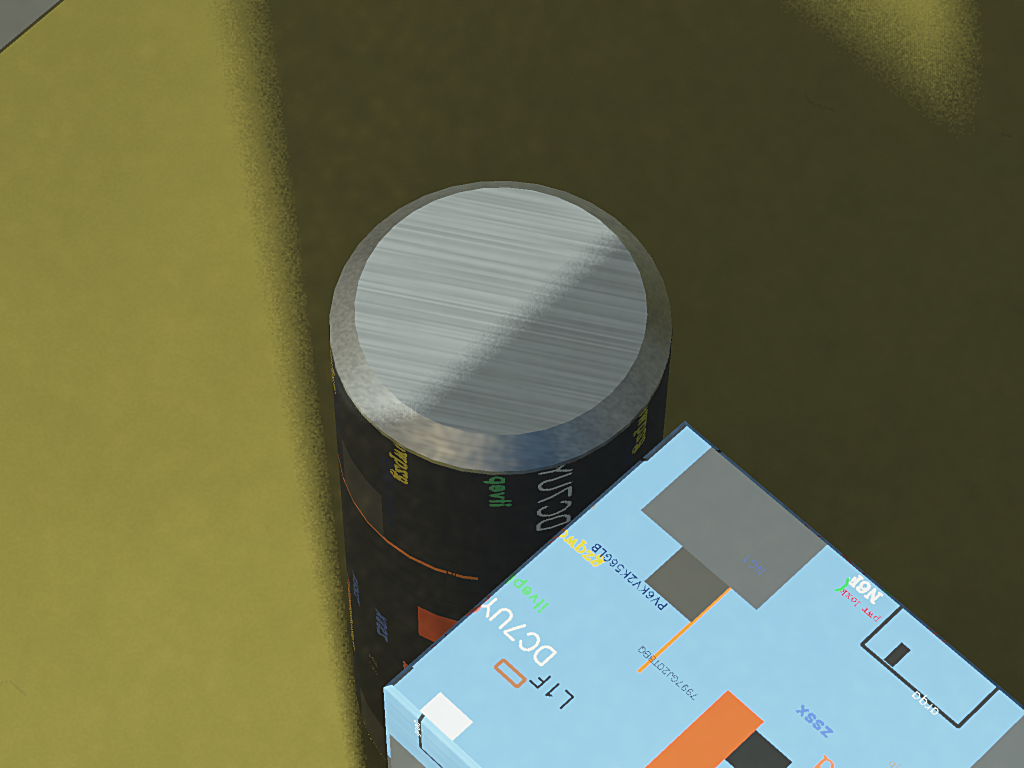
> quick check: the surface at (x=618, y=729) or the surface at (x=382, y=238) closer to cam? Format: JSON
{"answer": "surface at (x=618, y=729)"}
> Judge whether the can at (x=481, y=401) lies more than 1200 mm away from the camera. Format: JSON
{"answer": false}
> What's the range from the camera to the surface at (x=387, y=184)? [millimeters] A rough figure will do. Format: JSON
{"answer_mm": 685}
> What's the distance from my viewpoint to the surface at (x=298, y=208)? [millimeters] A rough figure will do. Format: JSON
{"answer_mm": 682}
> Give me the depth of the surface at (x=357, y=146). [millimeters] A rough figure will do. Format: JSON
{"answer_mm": 690}
